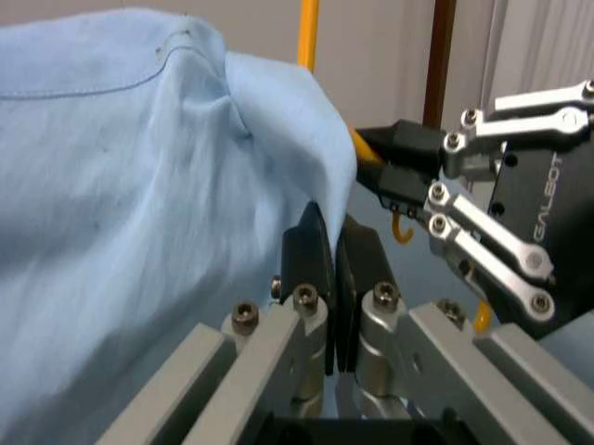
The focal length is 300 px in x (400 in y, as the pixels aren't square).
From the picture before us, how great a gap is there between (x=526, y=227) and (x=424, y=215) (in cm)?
4.4

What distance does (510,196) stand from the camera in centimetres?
14.2

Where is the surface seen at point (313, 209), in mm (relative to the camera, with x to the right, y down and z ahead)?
(8, -5, 133)

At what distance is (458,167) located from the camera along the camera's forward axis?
0.171 m

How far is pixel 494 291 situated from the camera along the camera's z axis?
137 millimetres

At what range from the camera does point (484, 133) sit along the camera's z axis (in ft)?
0.504

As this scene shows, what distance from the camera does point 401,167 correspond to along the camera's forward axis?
186 mm

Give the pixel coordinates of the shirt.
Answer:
(139,184)

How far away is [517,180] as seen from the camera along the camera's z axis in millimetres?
142

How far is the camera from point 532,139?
142mm

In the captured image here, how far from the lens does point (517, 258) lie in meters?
0.132

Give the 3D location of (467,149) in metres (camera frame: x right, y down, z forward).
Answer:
(0.095, -0.031, 0.164)

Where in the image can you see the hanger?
(309, 27)
